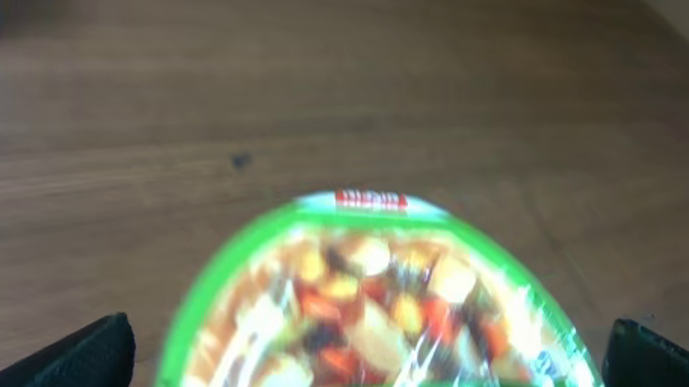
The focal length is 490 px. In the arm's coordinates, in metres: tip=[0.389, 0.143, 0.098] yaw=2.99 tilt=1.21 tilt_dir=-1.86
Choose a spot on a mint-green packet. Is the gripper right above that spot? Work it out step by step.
Mint-green packet: pixel (367, 324)
Spot straight below the gripper: (367, 341)
Gap right in the image ≈ 0.000 m
Gap up in the image ≈ 0.003 m
Image right, in the arm's axes = (cos(yaw), sin(yaw)) = (cos(2.99), sin(2.99)) = (-0.989, 0.151)
Image up, in the arm's axes = (-sin(yaw), cos(yaw)) = (-0.151, -0.989)
Move = gap right × image right + gap up × image up = 0.000 × (-0.989, 0.151) + 0.003 × (-0.151, -0.989) = (0.000, -0.003) m
Target = tip + move = (0.389, 0.143) + (0.000, -0.003) = (0.389, 0.140) m
Distance to move = √(0.000² + (-0.003)²) = 0.003 m
Lined up (within 0.02 m)? 0.003 < 0.02, so yes
